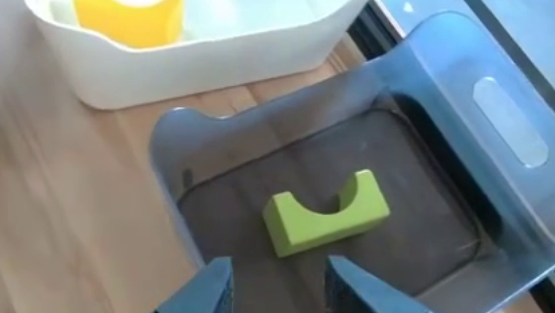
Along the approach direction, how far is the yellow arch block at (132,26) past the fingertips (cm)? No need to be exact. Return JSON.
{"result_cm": 19}
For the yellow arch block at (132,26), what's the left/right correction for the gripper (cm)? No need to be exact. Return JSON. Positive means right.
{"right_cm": -8}
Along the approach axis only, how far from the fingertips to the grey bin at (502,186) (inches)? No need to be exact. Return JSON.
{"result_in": 6}
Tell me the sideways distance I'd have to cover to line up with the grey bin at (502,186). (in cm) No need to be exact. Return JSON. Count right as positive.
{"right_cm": 15}
